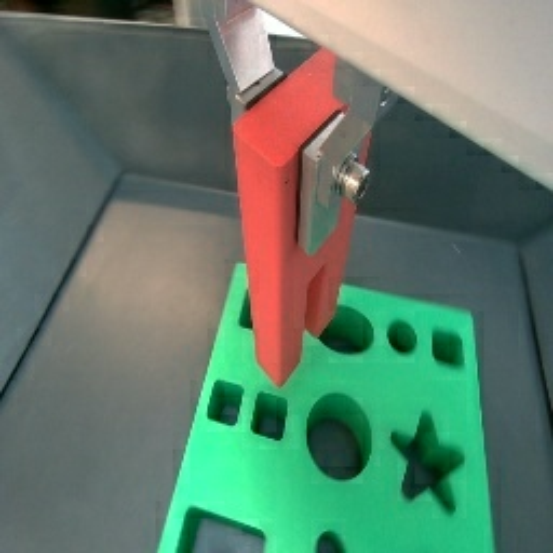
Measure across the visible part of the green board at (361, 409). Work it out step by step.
Real size ~ 23.5 cm
Opposite edges: (197, 409), (480, 409)
Apparent size = 480 - 197 = 283 px
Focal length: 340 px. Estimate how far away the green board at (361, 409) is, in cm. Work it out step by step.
Distance from the camera = focal length * real size / apparent size = 340 * 23.5 / 283 = 28.2 cm
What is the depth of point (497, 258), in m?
0.401
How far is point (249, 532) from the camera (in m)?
0.276
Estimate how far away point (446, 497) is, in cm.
25.6
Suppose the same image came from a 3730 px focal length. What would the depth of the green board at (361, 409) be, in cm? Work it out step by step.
Distance from the camera = focal length * real size / apparent size = 3730 * 23.5 / 283 = 309.7 cm
